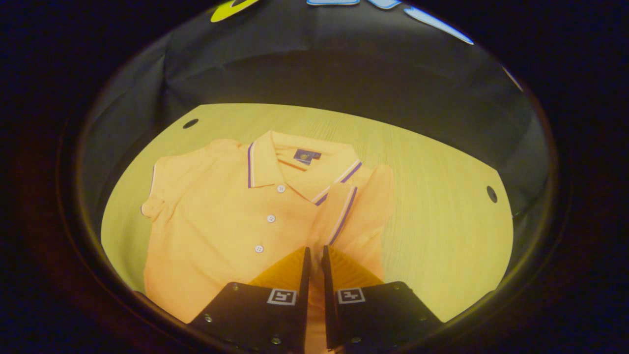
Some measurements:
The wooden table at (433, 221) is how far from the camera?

roughly 17.0 cm

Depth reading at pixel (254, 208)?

roughly 17.5 cm

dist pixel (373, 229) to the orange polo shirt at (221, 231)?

roughly 17.1 cm

